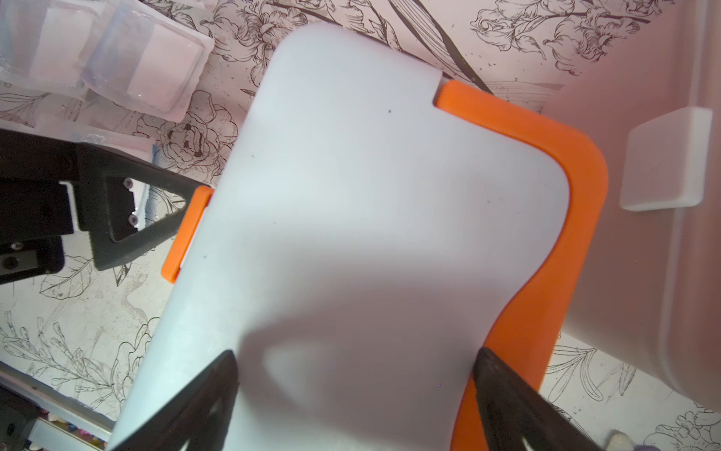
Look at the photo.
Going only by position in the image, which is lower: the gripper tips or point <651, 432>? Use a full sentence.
Point <651, 432> is lower in the image.
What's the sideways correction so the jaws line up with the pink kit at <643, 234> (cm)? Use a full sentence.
The left-right offset of the pink kit at <643, 234> with respect to the end effector is 15.8 centimetres right.
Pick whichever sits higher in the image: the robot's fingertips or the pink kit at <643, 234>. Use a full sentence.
In the image, the pink kit at <643, 234> appears higher than the robot's fingertips.
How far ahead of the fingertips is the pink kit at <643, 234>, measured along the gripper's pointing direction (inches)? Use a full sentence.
The fingertips would draw level with the pink kit at <643, 234> after a forward move of 2.4 inches.
